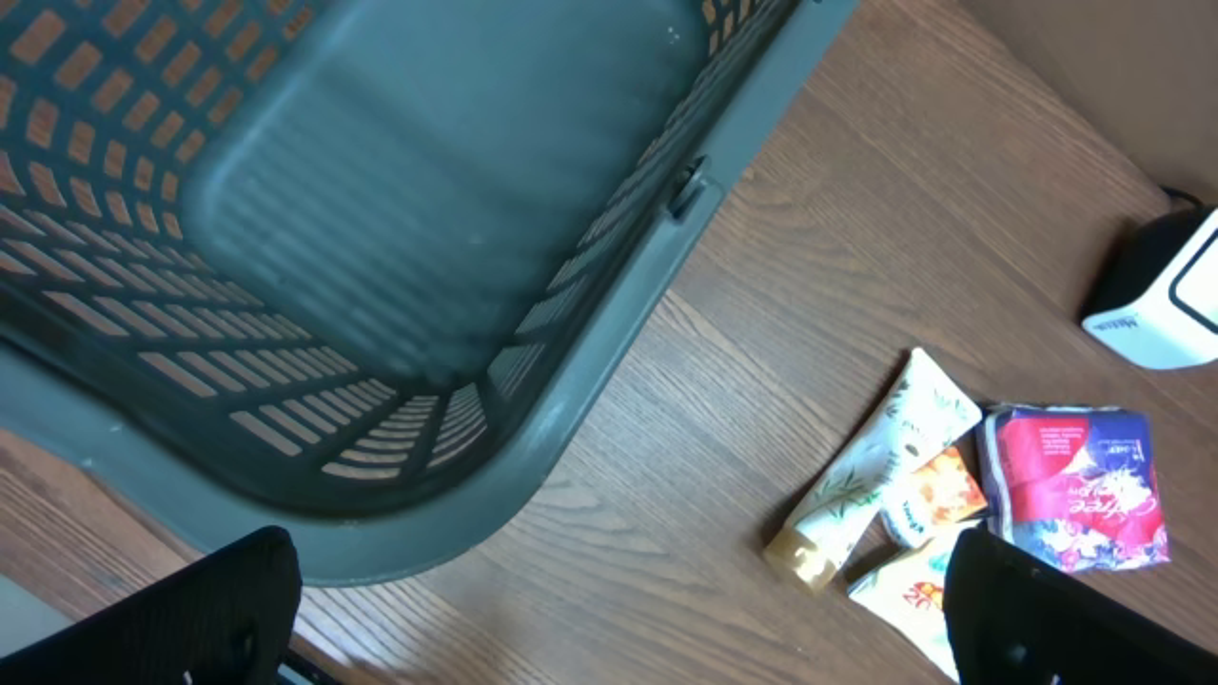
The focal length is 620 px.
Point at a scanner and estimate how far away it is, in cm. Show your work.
Location: (1163, 295)
Endpoints: (1148, 223), (1148, 368)
Apparent size = 368 − 223 = 145 px
Real size ≈ 12.5 cm
Distance from the camera = focal length × real size ÷ apparent size = 620 × 12.5 ÷ 145 = 53.4 cm
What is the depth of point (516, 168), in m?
0.442
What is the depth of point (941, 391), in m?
0.494
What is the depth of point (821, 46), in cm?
21.6
